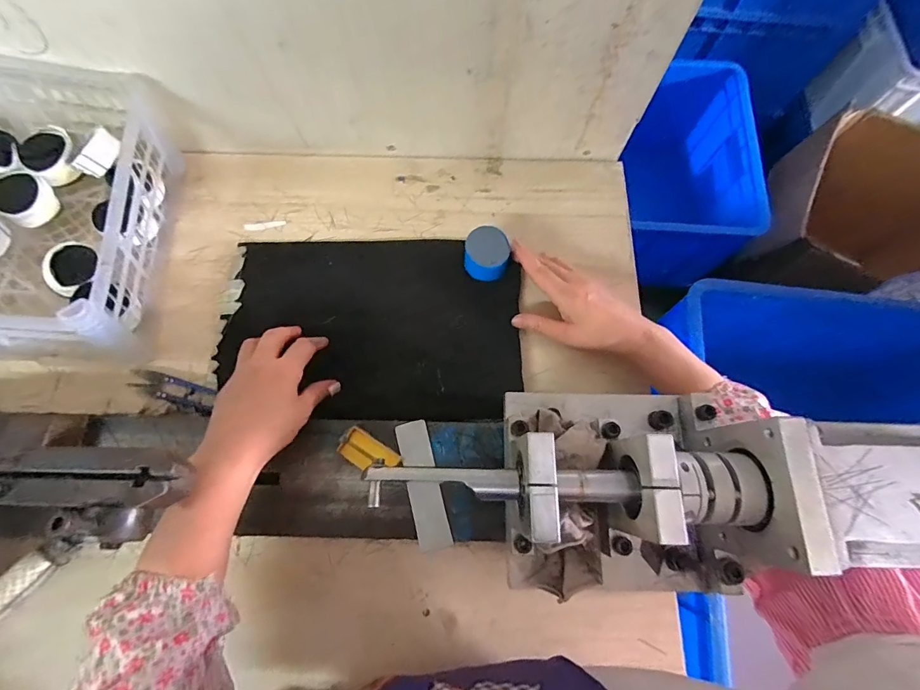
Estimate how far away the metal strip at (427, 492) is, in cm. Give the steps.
Edge pixels: (408, 422), (437, 550)
Physical span ≈ 11.6 cm
Apparent span = sqrt((437 - 408)^2 + (550 - 422)^2) = 131 px
Focal length ≈ 410 px
Distance from the camera = focal length * physical span / apparent span = 410 * 11.6 / 131 = 36.3 cm
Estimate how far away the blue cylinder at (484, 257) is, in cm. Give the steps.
Edge pixels: (487, 225), (487, 282)
Physical span ≈ 6.3 cm
Apparent span = 282 - 225 = 57 px
Distance from the camera = focal length * physical span / apparent span = 410 * 6.3 / 57 = 45.3 cm
